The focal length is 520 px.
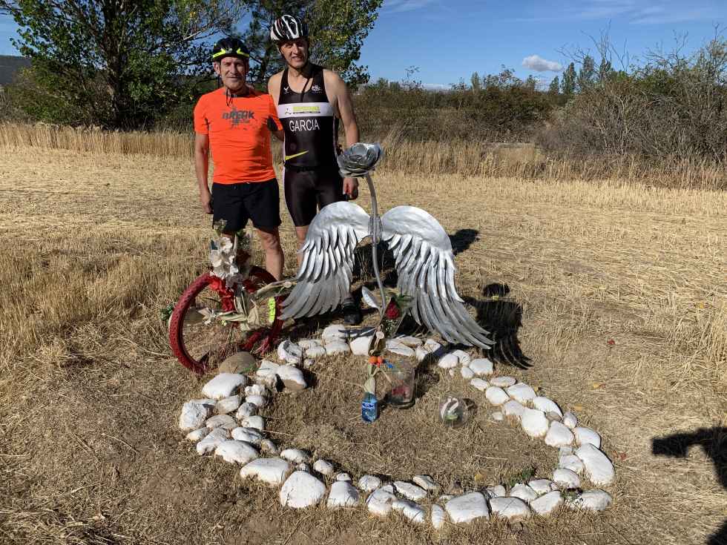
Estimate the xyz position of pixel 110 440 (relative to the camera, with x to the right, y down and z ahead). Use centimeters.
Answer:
(-137, 91, 279)

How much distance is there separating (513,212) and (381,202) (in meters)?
2.16

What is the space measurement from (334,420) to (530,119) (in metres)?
24.1

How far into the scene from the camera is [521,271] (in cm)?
548

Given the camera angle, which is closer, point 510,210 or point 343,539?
point 343,539

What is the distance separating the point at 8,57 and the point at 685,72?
69.9 m

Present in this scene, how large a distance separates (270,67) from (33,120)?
898cm

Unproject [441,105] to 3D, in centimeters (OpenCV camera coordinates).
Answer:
(379, -817, 2525)

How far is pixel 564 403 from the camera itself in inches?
130

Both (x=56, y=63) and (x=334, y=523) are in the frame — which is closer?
(x=334, y=523)

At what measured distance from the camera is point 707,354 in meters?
3.67

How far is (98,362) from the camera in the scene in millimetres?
3469

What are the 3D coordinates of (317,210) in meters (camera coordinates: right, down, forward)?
(-0.36, -0.49, 4.03)

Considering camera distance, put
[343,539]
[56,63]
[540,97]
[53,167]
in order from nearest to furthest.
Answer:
[343,539]
[53,167]
[56,63]
[540,97]

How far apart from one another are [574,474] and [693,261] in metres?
4.35

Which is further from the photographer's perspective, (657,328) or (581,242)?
(581,242)

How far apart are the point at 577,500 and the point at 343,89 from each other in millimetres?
2926

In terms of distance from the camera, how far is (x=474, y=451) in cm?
286

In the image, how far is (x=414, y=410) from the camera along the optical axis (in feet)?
10.4

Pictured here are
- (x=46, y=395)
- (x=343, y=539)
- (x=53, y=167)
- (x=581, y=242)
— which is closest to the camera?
(x=343, y=539)

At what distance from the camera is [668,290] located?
495cm

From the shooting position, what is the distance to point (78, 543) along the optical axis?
7.11 ft

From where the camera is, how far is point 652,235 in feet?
22.6
